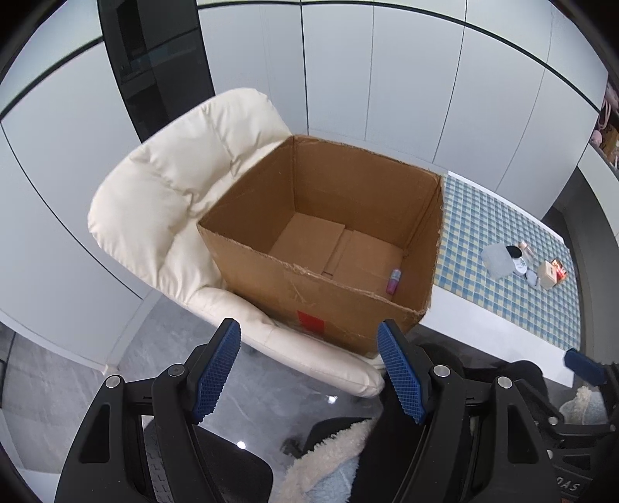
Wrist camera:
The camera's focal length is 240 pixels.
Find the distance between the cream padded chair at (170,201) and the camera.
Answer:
36.0 centimeters
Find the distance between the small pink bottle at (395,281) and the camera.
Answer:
45.6 centimeters
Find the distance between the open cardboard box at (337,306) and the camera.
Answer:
26.8 centimeters
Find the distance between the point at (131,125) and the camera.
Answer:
49.8 centimeters
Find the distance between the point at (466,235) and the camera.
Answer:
48.8 centimeters
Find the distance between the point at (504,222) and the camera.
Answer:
51.0 centimeters
